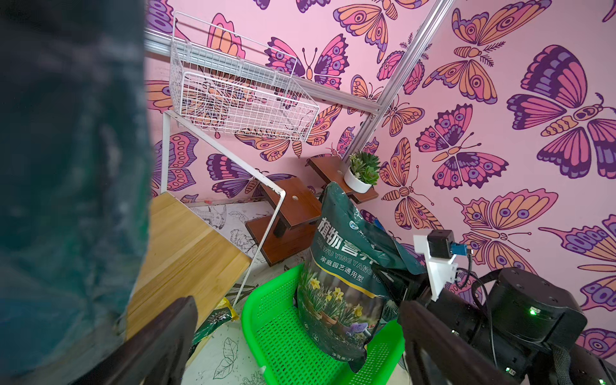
Comparing point (316, 209) with the daffodil-print bag at (340, 283), the object at greater depth is point (316, 209).
The estimated depth of point (453, 85) from the camera is 62.7 cm.
Comparing how far point (452, 218) and point (151, 60) are from the camera, the farther is point (452, 218).
